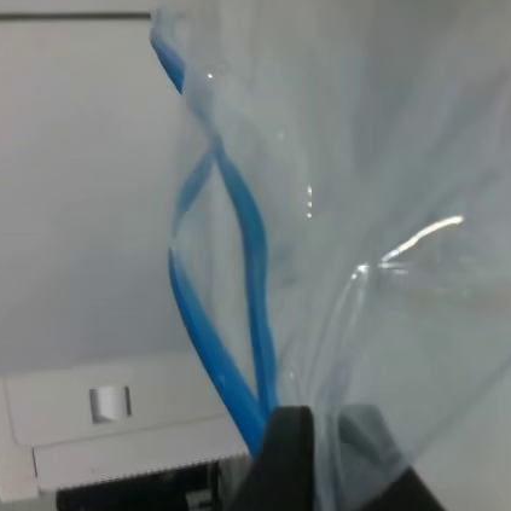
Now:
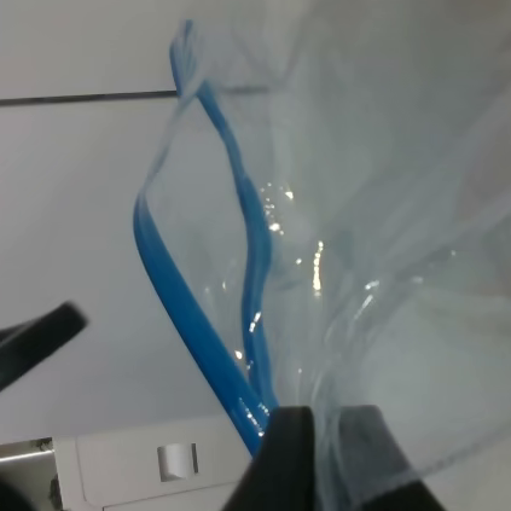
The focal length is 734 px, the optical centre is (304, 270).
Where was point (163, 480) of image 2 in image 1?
[95, 421]
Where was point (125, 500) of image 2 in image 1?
[55, 441]
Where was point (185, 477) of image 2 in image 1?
[117, 419]
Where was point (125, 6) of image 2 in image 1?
out of view
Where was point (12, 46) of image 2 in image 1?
out of view
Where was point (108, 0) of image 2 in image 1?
out of view
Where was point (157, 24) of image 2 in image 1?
out of view
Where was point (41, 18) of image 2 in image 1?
out of view
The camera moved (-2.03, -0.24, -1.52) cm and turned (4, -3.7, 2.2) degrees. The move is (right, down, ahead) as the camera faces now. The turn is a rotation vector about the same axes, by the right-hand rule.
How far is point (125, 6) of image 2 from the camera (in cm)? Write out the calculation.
Match in image 1: out of view, so can't triangulate
Depth by eye ≈ 64.6 cm
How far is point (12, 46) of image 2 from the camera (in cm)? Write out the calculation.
Match in image 1: out of view, so can't triangulate
Depth by eye ≈ 67.2 cm
